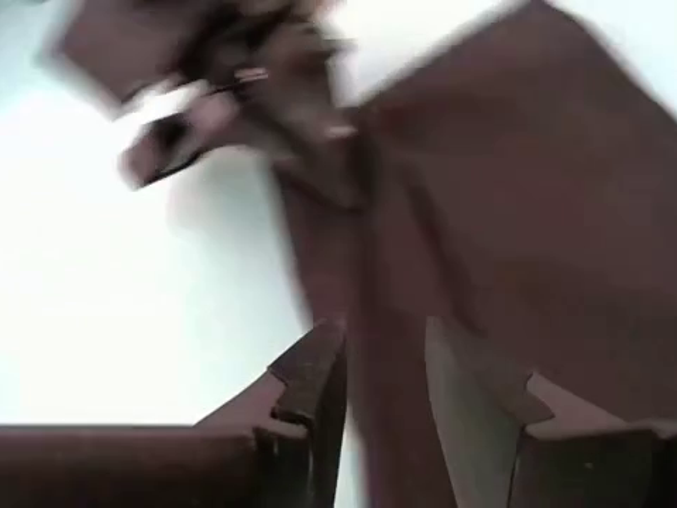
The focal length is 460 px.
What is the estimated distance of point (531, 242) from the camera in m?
0.236

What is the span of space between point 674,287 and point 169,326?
0.275m

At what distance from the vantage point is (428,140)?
27.6cm

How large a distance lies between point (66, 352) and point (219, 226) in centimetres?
14.0

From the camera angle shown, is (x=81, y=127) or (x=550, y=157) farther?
(x=81, y=127)

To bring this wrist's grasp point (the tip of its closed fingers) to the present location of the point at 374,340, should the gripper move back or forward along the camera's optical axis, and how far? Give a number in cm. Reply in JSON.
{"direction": "forward", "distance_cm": 13.4}

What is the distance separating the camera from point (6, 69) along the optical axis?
475 millimetres

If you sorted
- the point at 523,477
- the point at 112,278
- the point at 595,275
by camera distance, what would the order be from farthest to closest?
the point at 112,278 → the point at 595,275 → the point at 523,477

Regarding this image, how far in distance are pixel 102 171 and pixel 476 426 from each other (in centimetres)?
37.3

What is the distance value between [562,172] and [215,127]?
186 mm

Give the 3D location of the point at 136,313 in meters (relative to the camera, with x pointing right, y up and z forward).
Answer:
(-0.136, -0.040, 0.307)

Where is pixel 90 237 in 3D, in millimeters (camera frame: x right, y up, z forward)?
(-188, 12, 348)

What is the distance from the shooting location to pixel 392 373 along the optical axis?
233 mm

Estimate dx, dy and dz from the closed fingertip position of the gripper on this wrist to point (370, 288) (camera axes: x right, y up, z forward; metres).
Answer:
(0.007, 0.000, 0.145)

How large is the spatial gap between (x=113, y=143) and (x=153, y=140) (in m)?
0.143

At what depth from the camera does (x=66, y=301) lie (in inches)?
13.17

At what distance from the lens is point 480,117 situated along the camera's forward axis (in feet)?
0.881

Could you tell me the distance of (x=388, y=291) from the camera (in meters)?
0.251

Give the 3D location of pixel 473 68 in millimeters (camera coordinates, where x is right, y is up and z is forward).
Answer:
(81, 111, 276)

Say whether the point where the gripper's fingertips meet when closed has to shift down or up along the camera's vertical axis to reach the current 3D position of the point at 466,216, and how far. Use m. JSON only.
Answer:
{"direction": "up", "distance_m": 0.039}

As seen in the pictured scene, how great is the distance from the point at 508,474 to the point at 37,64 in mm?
557

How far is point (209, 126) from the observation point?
243mm

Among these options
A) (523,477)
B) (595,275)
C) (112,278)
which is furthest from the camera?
(112,278)

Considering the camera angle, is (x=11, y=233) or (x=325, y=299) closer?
(x=325, y=299)

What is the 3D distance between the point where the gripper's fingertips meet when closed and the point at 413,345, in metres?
0.134

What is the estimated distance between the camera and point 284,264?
277mm

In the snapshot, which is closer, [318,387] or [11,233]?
[318,387]
